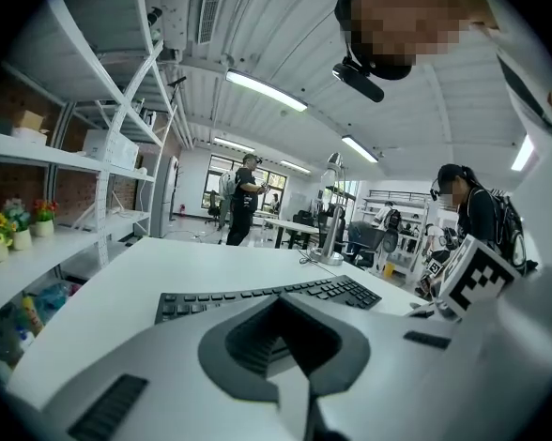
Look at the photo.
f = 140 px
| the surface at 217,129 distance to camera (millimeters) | 2938 |
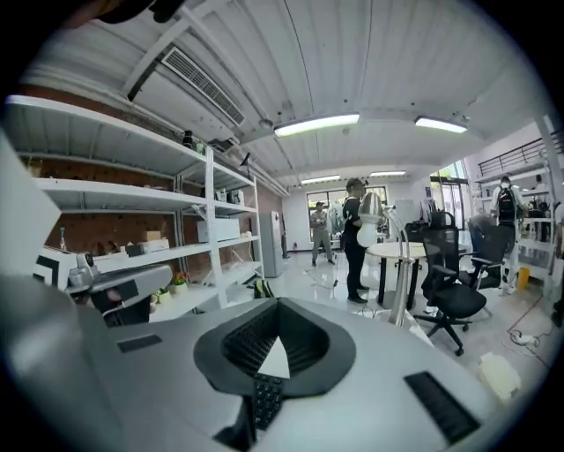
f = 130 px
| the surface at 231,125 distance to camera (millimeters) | 1474 |
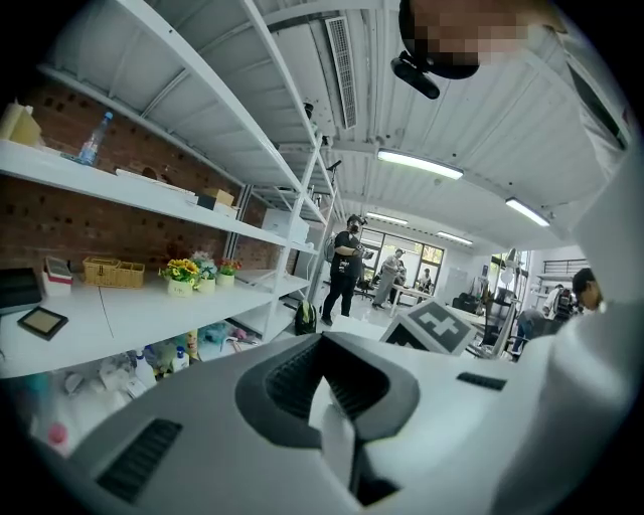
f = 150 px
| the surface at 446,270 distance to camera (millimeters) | 4190 |
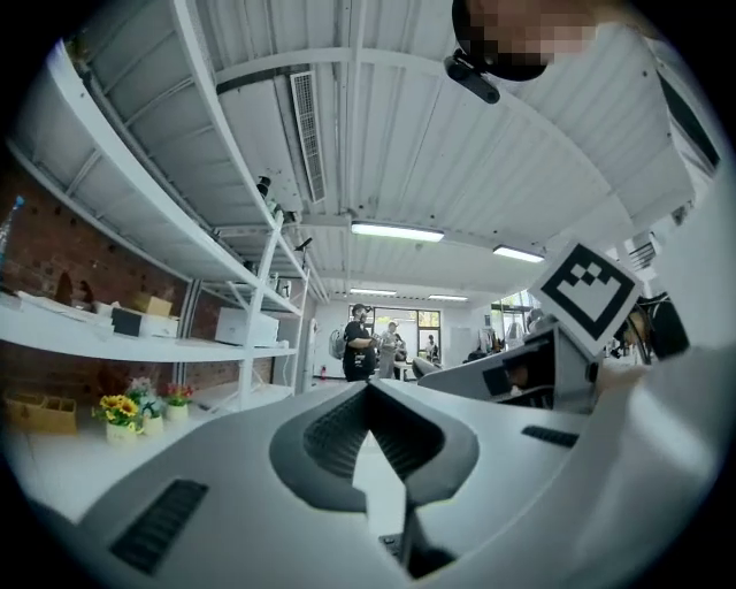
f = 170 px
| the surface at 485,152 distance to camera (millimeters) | 1189 |
